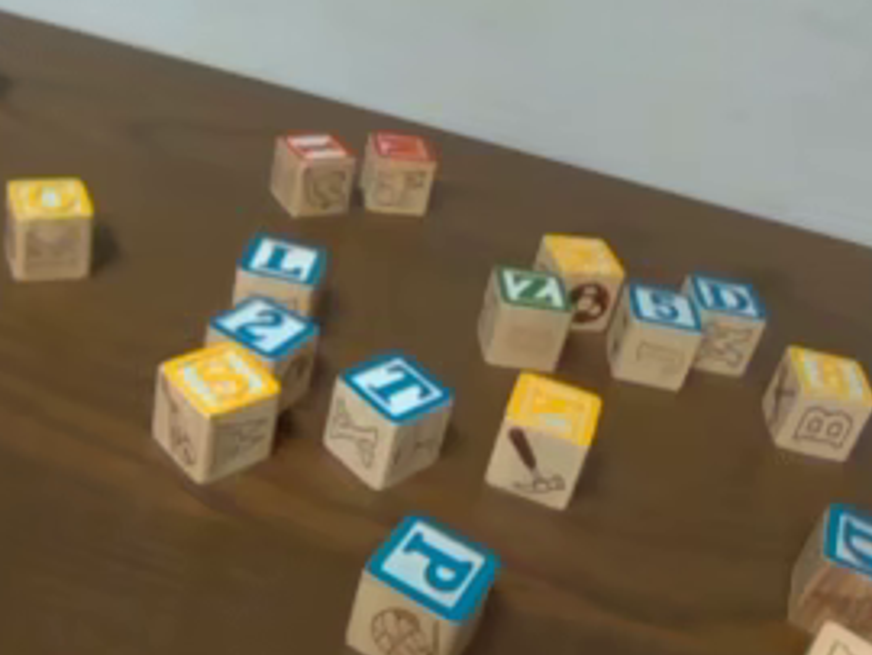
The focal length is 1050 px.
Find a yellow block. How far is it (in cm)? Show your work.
Location: (553, 404)
Edges: (512, 393), (594, 422)
Size in the image = sqrt((594 - 512)^2 + (422 - 393)^2) = 87 px
Real size ≈ 3.0 cm
Distance from the camera = focal length * real size / size in the image = 1050 * 3.0 / 87 = 36.2 cm
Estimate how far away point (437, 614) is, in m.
0.278
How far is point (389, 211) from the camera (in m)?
0.526
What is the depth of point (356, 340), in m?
0.430
